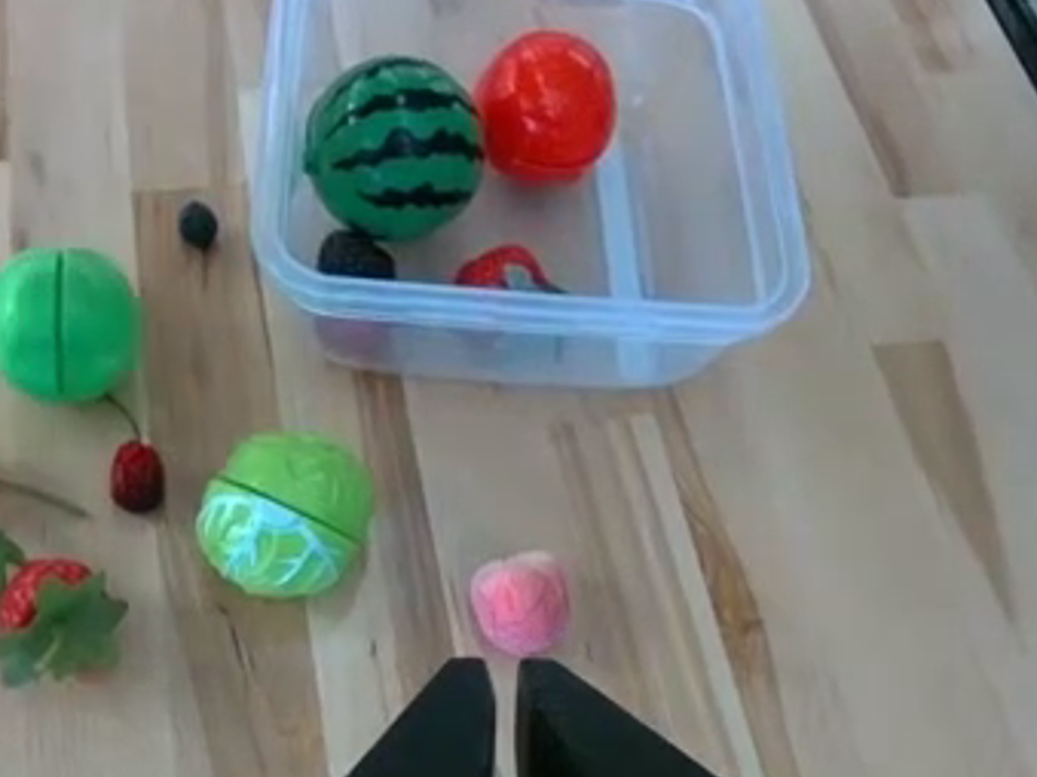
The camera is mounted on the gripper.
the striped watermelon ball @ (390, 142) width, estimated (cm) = 6
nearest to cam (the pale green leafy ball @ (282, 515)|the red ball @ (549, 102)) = pale green leafy ball
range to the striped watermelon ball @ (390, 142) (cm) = 33
